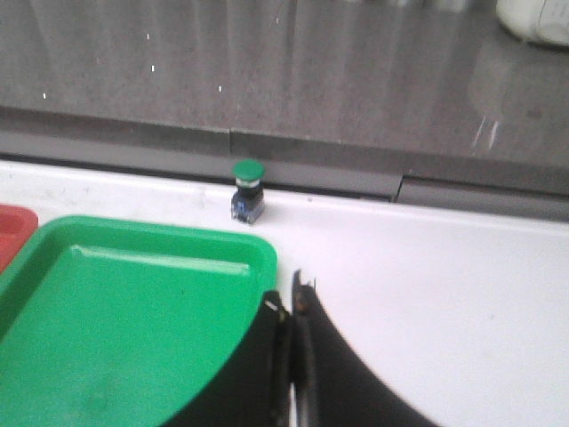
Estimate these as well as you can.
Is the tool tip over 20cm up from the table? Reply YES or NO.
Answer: YES
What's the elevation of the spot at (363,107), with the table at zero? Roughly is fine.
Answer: Its height is 9cm.
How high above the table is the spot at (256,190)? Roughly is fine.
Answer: Its height is 5cm.
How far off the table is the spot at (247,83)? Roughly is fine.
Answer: It's 9cm up.
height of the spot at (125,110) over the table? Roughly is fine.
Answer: Its height is 9cm.
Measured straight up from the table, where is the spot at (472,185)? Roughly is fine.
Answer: It's 4cm up.
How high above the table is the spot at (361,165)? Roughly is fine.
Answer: Its height is 6cm.
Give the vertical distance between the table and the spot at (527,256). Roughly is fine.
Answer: It's 0cm up.
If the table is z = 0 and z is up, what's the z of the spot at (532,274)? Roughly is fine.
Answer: Its height is 0cm.
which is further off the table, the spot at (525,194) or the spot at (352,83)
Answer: The spot at (352,83) is higher.
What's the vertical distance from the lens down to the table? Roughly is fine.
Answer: The camera is at 38cm.
